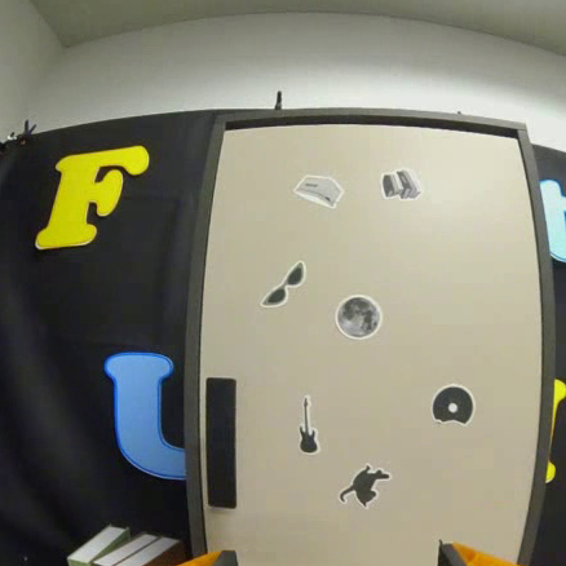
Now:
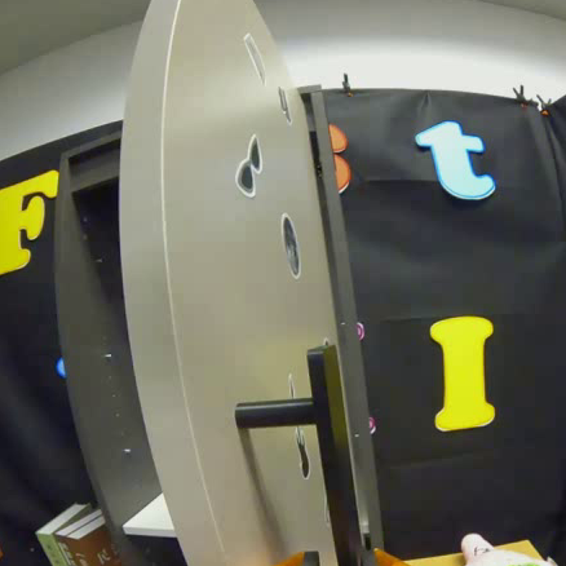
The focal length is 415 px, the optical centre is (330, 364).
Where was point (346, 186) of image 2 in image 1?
hidden
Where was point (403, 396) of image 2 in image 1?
hidden
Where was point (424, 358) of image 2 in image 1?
hidden
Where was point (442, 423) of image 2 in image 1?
hidden
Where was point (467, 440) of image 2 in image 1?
hidden
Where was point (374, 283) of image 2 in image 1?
hidden
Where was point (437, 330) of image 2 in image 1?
hidden
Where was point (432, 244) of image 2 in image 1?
hidden
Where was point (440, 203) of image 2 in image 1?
hidden
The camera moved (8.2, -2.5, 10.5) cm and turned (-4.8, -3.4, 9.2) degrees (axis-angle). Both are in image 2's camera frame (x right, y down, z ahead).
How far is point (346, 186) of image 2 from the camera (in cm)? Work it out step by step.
Same point in image 1: hidden, so can't triangulate
Depth ≈ 40.6 cm
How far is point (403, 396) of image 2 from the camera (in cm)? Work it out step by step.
Same point in image 1: hidden, so can't triangulate
Depth ≈ 43.3 cm
